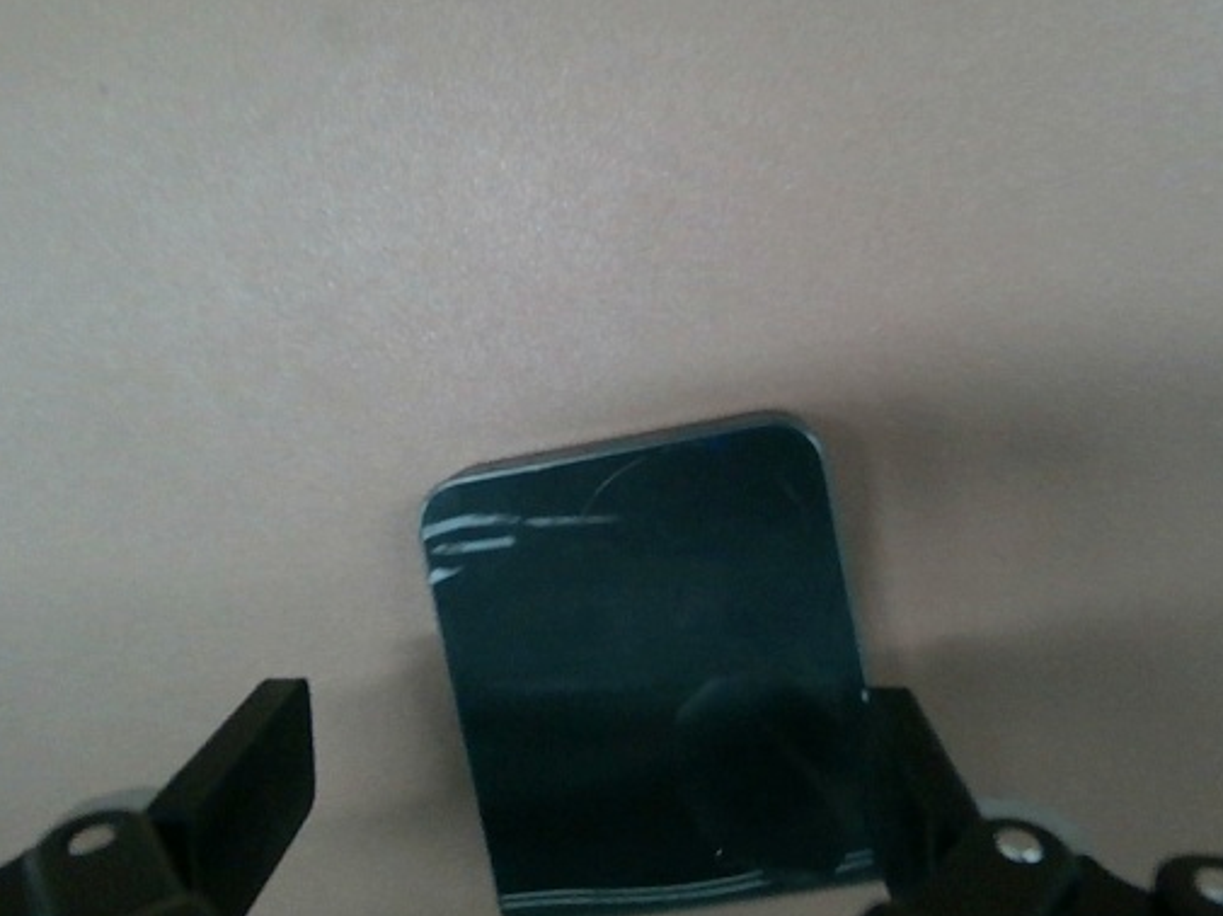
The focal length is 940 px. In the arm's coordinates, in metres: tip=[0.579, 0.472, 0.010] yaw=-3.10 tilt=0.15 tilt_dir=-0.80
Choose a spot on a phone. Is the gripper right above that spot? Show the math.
Phone: at (647, 631)
Where the gripper would land: (595, 708)
Error right in the picture ≈ 0.010 m
Error up in the picture ≈ 0.014 m
Picture right, in the arm's axes = (cos(yaw), sin(yaw)) = (cos(-3.10), sin(-3.10)) = (-0.999, -0.042)
Picture up, in the arm's axes = (-sin(yaw), cos(yaw)) = (0.042, -0.999)
Move = error right × picture right + error up × picture up = 0.010 × (-0.999, -0.042) + 0.014 × (0.042, -0.999) = (-0.009, -0.014) m
Goal = tip + move = (0.579, 0.472) + (-0.009, -0.014) = (0.570, 0.458) m
Length of the move = √((-0.009)² + (-0.014)²) = 0.017 m
Lined up (within 0.02 m)? 0.017 < 0.02, so yes
